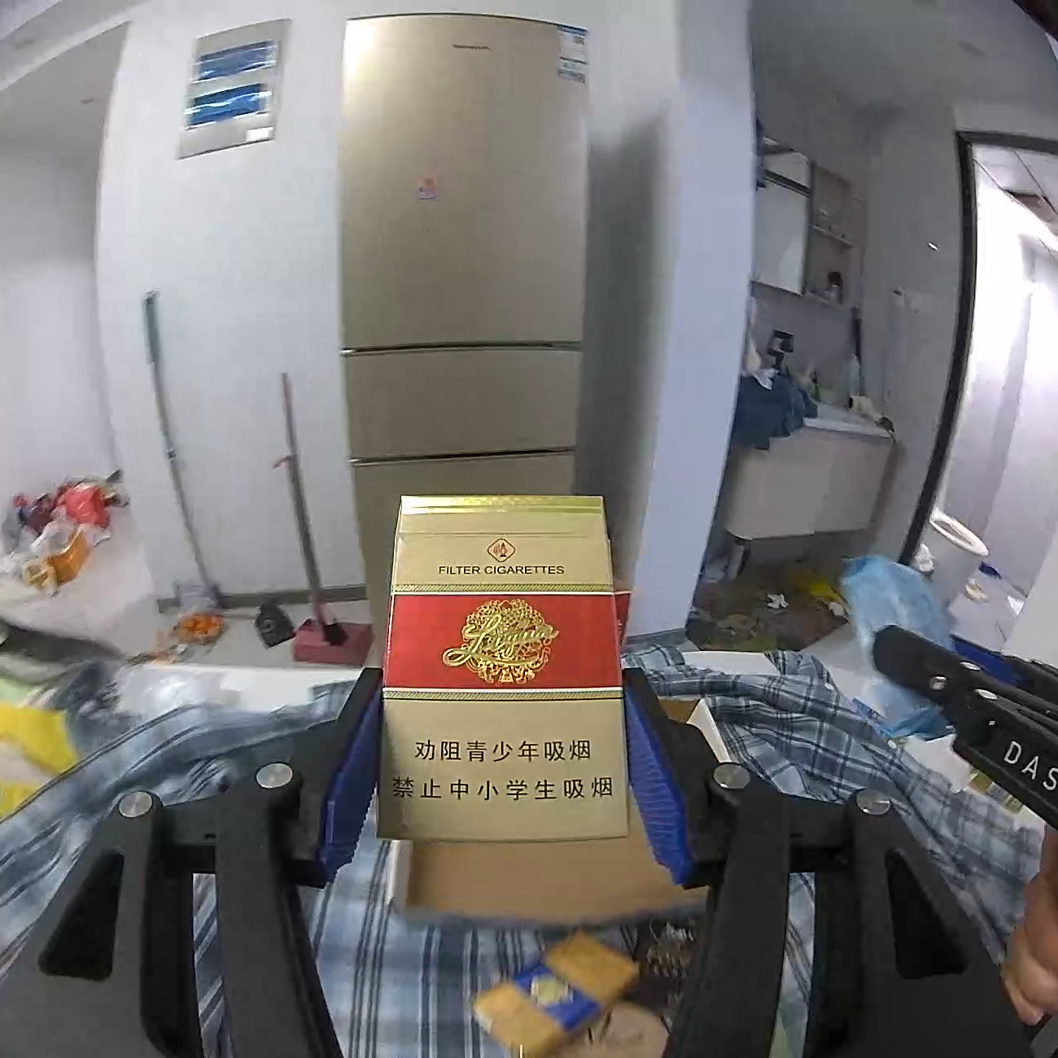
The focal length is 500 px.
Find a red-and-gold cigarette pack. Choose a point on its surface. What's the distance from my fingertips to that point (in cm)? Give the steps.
Where the fingertips would meet: pixel (501, 679), depth ≈ 13.1 cm
Red-and-gold cigarette pack: pixel (504, 725), depth ≈ 10.4 cm
Forward = object depth - fingertip depth = 10.4 - 13.1 = -2.7 cm
Right of the fingertips ≈ 0.1 cm
Down from the fingertips ≈ 0.4 cm
Distance = sqrt(forward^2 + right^2 + down^2) = sqrt((-2.7)^2 + 0.1^2 + 0.4^2) = 2.7 cm
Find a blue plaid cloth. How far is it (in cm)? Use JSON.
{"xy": [365, 968], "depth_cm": 22.1}
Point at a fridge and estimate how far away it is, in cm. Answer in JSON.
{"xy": [464, 141], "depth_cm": 76.1}
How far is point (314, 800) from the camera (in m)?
0.071
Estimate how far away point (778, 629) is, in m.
1.698
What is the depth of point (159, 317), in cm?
118.1
